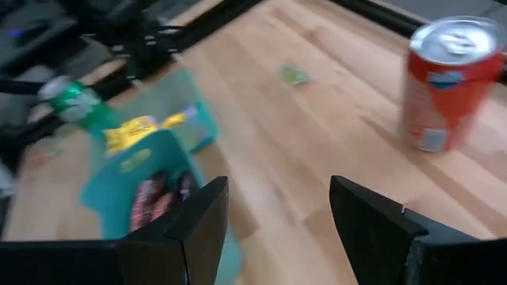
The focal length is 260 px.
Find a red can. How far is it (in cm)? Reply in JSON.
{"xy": [455, 64], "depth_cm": 18.5}
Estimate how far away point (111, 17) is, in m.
0.464
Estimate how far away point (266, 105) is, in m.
0.400
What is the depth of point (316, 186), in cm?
30.1
